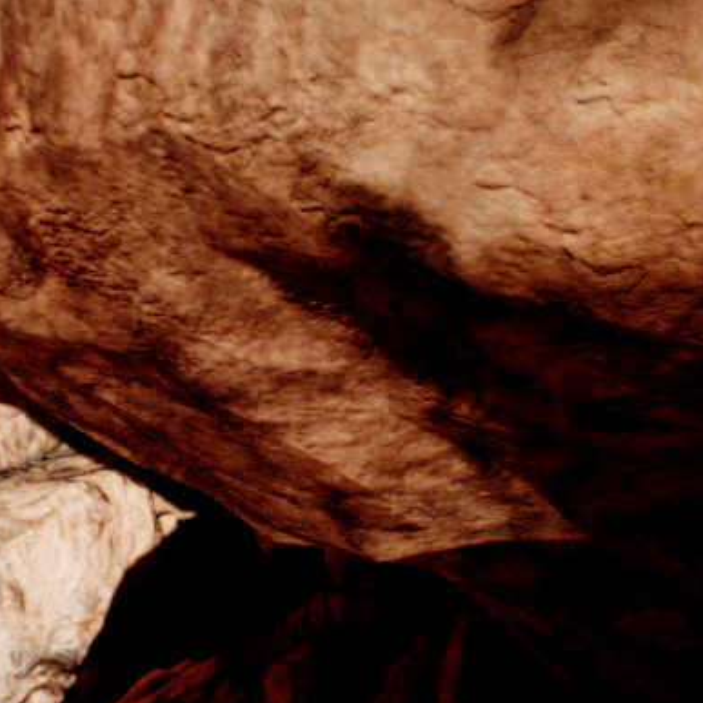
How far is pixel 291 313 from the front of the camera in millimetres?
2899

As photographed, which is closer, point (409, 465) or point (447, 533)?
point (409, 465)

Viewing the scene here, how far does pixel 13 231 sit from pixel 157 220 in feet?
2.69

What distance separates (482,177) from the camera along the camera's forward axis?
197 centimetres

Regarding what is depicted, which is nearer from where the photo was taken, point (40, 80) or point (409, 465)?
point (40, 80)

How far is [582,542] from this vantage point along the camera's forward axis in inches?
183

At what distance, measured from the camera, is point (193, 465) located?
5073 mm

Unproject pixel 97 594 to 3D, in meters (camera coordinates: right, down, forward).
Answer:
(-5.61, 5.37, 12.38)

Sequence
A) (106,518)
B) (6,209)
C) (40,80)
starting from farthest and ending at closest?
(106,518) > (6,209) > (40,80)

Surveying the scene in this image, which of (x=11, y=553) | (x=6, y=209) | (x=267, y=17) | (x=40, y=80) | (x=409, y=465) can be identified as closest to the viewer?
(x=267, y=17)

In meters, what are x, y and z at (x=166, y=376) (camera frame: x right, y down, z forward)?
(-1.11, 0.16, 3.44)

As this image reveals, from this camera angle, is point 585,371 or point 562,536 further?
point 562,536

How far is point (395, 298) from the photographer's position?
8.58 ft

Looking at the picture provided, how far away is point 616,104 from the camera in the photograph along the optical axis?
5.71 feet

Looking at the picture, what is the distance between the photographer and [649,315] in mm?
1984

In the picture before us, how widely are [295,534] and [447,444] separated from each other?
3.43m

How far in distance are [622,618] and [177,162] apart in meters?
5.26

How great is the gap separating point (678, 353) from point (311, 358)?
172 cm

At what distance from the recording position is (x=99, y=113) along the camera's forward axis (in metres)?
2.23

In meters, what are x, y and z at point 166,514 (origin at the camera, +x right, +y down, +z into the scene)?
(-5.07, 4.48, 15.49)

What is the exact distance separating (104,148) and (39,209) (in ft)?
1.83

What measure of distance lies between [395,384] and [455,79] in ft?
5.70

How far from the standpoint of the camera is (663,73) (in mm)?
1667
